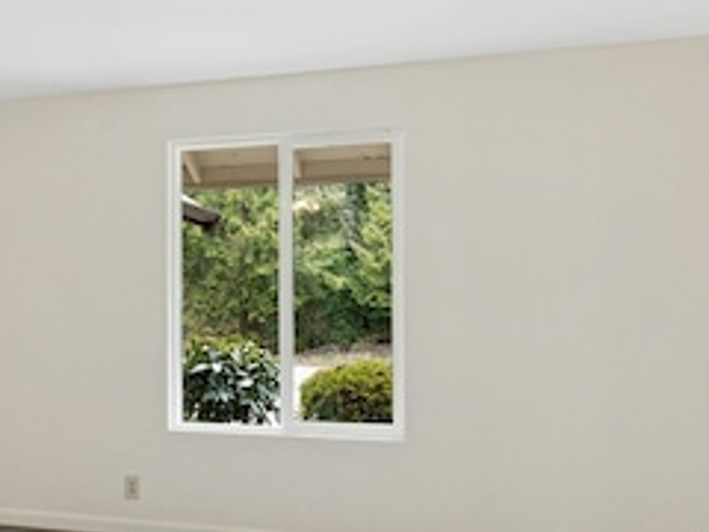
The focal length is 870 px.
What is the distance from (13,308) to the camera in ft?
15.0

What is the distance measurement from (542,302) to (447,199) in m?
0.64

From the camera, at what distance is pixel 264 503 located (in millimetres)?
4332

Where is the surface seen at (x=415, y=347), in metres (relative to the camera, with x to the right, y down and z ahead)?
(0.26, 0.40, 4.26)

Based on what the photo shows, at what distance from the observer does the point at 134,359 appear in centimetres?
445

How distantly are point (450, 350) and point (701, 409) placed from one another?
107cm

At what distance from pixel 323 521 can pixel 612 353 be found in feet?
5.10

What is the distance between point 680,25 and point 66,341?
324cm

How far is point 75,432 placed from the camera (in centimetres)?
447

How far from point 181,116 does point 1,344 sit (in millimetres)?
1604

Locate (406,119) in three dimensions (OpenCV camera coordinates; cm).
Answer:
(21, -69, 434)

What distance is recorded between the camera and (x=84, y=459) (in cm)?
446

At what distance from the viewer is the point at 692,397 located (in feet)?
13.4

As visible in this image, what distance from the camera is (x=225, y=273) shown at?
180 inches

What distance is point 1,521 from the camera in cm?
449

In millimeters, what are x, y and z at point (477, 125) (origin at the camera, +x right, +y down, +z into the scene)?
(534, -647, 4287)

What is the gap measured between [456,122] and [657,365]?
1.41 meters

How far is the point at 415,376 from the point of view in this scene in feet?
14.0
